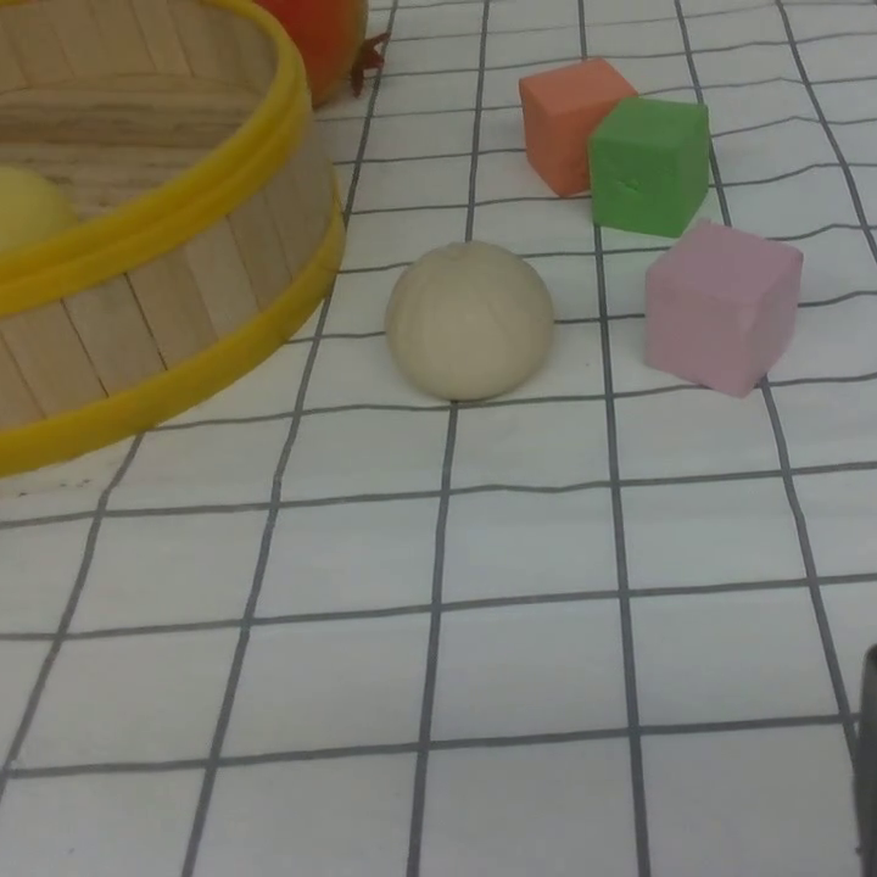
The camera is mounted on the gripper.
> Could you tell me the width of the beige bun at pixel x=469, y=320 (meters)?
0.051 m
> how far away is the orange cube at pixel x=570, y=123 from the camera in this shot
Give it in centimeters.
39.5 cm
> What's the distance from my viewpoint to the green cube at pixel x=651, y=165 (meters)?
0.373 m
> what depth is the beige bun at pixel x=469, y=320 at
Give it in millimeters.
321 mm
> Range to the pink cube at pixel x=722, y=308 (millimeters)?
305 mm
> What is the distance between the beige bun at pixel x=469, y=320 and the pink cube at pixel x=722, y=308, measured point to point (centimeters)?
7.3 cm
